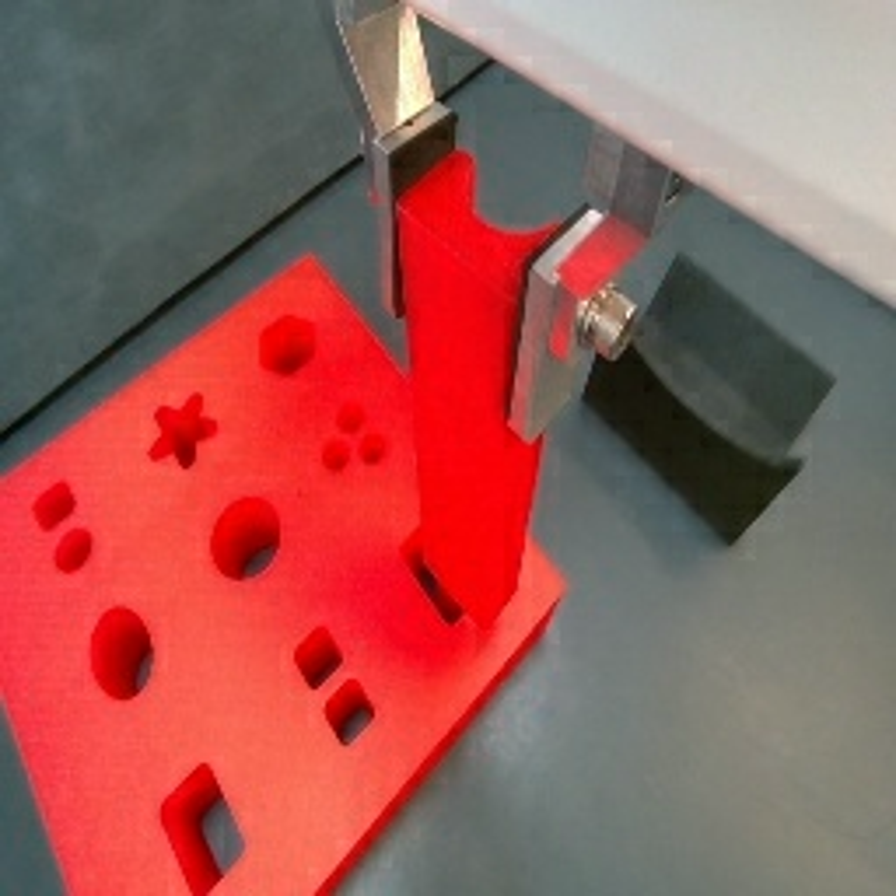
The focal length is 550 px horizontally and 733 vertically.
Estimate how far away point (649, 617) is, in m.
0.318
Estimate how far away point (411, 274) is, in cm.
14.1
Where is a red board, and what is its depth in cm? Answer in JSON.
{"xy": [145, 533], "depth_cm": 27.7}
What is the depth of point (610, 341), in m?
0.107
